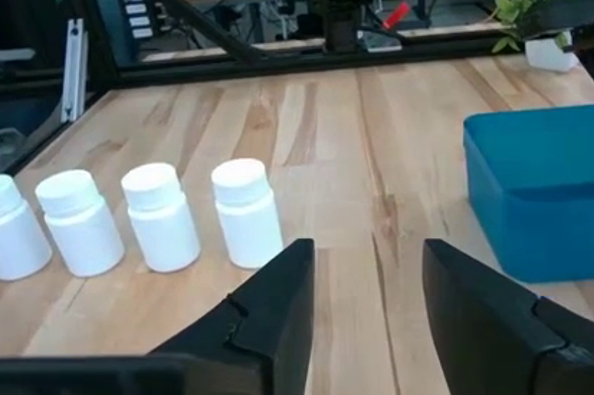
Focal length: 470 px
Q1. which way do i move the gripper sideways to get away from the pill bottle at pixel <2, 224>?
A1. Right

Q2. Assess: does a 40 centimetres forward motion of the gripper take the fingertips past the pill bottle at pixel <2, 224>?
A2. Yes

